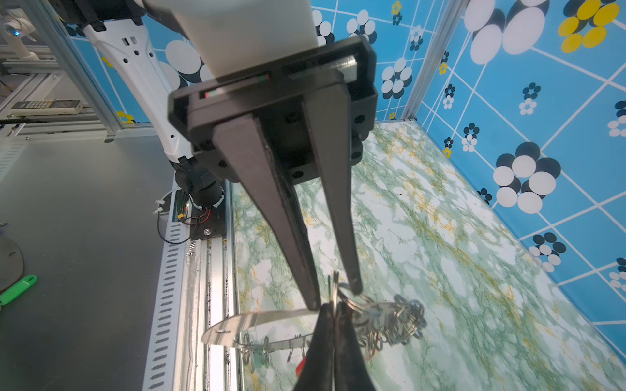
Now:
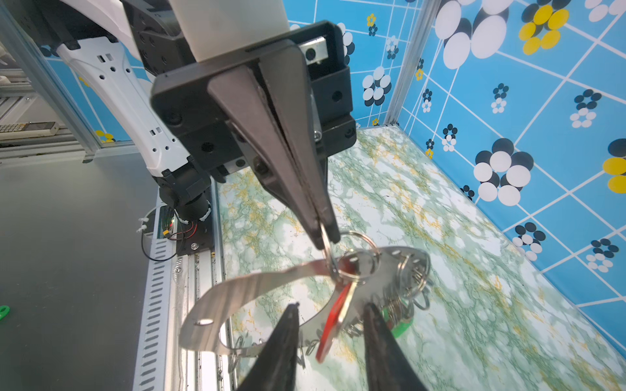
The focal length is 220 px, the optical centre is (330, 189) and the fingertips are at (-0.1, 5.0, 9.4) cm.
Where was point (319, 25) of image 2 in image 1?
[351, 44]
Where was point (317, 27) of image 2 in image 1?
[349, 46]
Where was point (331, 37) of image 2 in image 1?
[362, 58]
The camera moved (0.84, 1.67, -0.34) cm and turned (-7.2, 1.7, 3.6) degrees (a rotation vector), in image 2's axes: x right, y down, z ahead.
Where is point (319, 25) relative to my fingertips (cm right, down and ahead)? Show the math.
In image 1: (351, 44)
Lens distortion: small, but non-square pixels can throw off triangulation
Depth by eye: about 12.2 cm
Right of the camera: about -0.7 cm
Down from the camera: about -8.5 cm
Offset = (right, down, depth) - fingertips = (-0.7, -8.5, 12.2) - (-0.1, 5.0, 9.4) = (-0.6, -13.5, 2.8) cm
Between the fingers? no
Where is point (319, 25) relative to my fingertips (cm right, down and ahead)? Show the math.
In image 1: (351, 44)
Lens distortion: small, but non-square pixels can throw off triangulation
Depth by eye: about 12.2 cm
Right of the camera: about -0.6 cm
Down from the camera: about -8.5 cm
Offset = (right, down, depth) - fingertips = (-0.6, -8.5, 12.2) - (-0.1, 5.0, 9.4) = (-0.5, -13.5, 2.8) cm
Between the fingers? no
